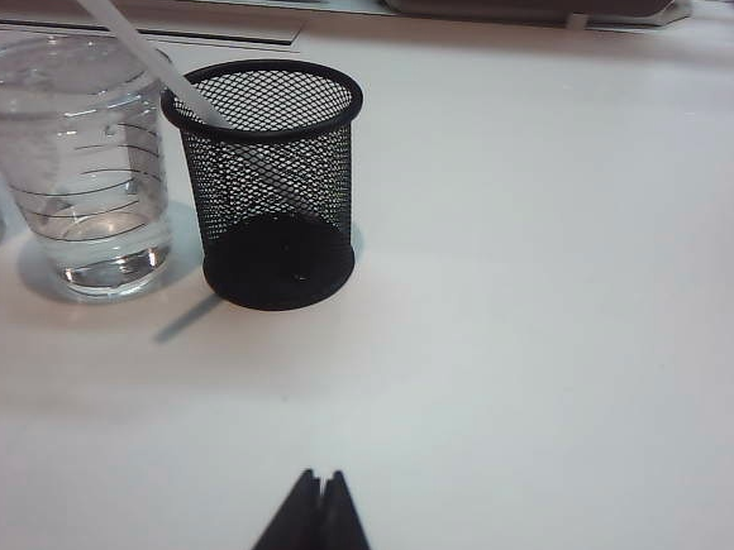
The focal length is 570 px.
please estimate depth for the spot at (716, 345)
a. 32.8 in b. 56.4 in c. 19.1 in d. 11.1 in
d
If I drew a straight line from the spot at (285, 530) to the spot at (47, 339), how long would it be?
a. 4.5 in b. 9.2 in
b
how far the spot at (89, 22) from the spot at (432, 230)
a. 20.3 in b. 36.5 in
a
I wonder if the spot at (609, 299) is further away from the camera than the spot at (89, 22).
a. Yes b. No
b
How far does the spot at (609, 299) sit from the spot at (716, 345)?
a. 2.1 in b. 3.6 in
a
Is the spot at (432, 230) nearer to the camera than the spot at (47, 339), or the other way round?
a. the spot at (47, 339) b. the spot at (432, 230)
a
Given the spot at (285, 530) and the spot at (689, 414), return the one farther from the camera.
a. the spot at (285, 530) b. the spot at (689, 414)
b
